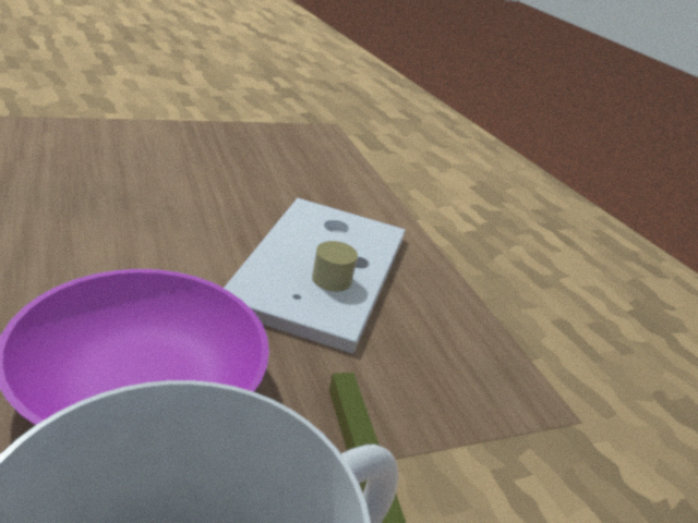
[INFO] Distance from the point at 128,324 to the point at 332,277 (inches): 4.3 in
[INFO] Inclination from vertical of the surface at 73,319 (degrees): 47°
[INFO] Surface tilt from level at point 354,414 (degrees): 0°
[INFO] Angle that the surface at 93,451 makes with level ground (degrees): 89°
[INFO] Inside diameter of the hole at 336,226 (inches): 0.7 in
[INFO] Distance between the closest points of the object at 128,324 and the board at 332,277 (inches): 0.7 in
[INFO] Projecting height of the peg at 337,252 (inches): 0.7 in
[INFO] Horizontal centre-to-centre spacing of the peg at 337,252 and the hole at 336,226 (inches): 2.4 in
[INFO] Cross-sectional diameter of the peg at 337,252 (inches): 0.9 in
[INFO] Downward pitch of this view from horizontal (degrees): 33°
